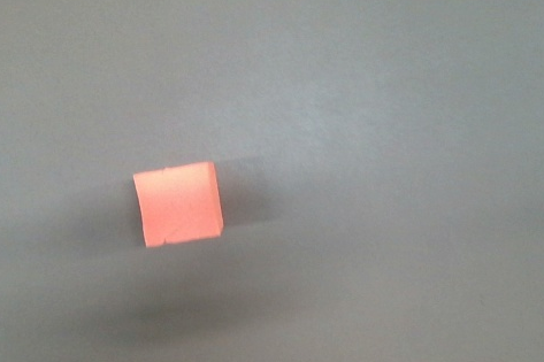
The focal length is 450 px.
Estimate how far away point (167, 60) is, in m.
0.398
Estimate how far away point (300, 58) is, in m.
0.399
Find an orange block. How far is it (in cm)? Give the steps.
Location: (178, 198)
Edges: (141, 210), (219, 198)
Size in the image = √((219 - 141)² + (210 - 198)²) = 79 px
Physical size ≈ 6.6 cm
Depth = focal length · physical size / size in the image = 450 · 6.6 / 79 = 37.6 cm
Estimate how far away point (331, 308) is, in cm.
43.9
